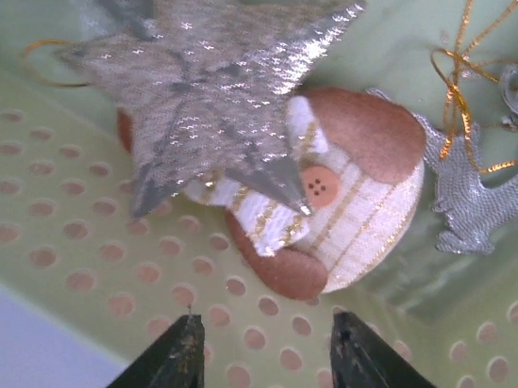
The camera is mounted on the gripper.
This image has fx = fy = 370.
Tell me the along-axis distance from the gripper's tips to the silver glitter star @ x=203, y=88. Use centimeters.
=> 4.9
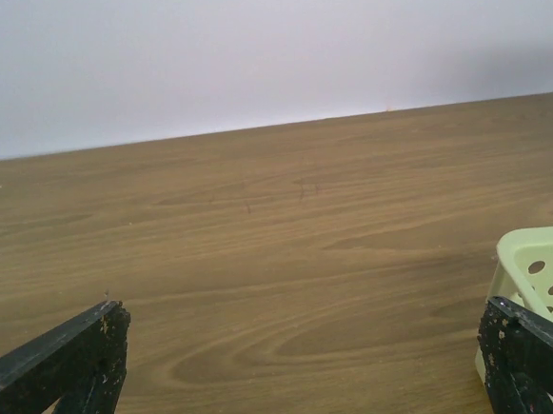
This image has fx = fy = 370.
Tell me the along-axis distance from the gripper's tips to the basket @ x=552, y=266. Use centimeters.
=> 6.2
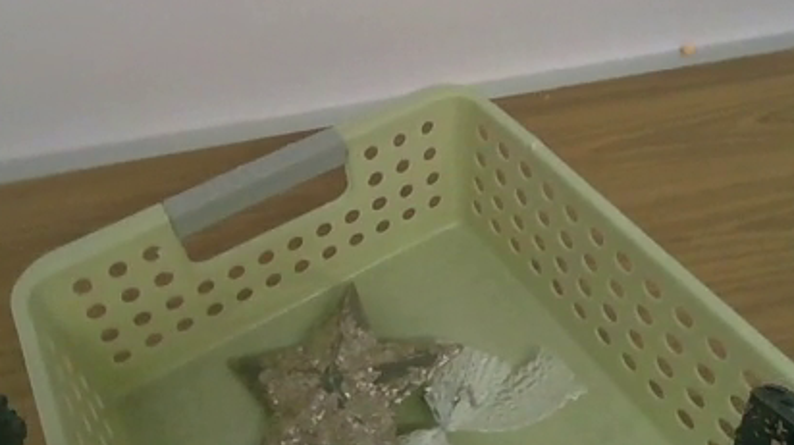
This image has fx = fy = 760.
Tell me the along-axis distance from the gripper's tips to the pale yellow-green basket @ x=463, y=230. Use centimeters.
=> 26.5
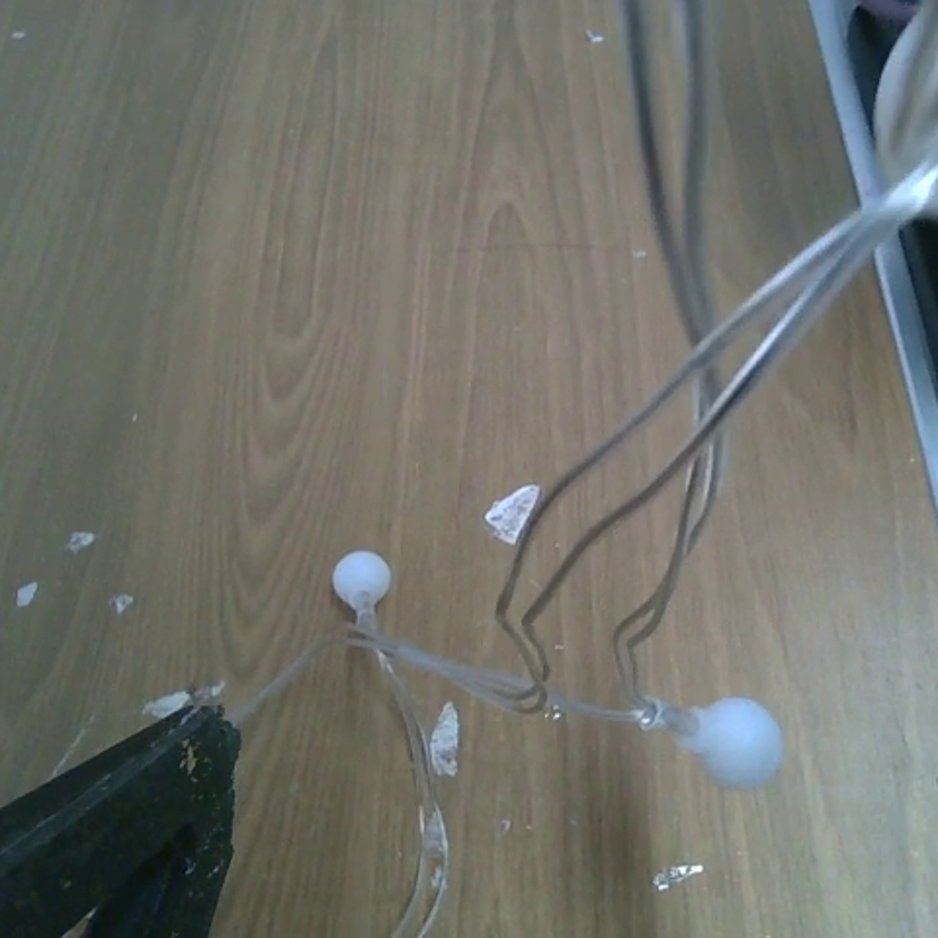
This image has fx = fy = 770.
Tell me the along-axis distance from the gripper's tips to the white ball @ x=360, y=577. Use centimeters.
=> 11.7
